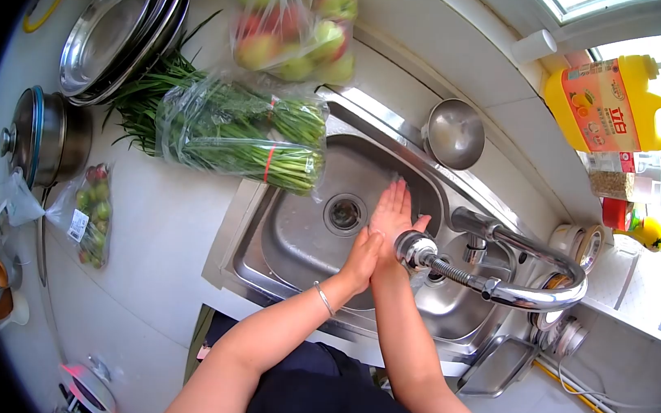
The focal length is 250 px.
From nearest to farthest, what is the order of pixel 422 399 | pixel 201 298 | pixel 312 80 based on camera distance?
pixel 422 399, pixel 312 80, pixel 201 298

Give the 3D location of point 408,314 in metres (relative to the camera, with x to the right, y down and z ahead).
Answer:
(0.115, 0.168, 0.345)

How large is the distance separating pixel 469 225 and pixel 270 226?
0.426 m

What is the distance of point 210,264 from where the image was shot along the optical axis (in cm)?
41.8

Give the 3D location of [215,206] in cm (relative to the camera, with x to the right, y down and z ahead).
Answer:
(-20.3, 0.1, 40.7)

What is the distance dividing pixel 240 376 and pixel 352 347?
0.315m

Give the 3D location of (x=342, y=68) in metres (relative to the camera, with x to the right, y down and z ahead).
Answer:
(0.014, -0.207, 0.337)

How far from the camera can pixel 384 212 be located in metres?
0.436

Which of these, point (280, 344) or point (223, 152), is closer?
point (280, 344)

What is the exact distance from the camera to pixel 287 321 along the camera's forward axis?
0.313 metres

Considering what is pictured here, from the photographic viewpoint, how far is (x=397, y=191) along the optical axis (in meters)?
0.462

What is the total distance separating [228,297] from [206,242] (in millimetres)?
113

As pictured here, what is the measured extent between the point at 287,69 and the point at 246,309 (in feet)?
1.386

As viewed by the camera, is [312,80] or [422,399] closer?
[422,399]

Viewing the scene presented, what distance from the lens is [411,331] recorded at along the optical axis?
33.2cm

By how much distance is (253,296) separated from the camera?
434 millimetres

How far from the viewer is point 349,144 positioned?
1.844 feet

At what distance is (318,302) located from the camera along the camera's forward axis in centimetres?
34.2

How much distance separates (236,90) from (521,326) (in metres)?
1.010

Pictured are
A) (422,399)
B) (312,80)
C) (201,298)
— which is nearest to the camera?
(422,399)

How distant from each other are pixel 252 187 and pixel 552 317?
0.850 meters

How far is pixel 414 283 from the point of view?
1.657 ft

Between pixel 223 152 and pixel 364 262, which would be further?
pixel 364 262
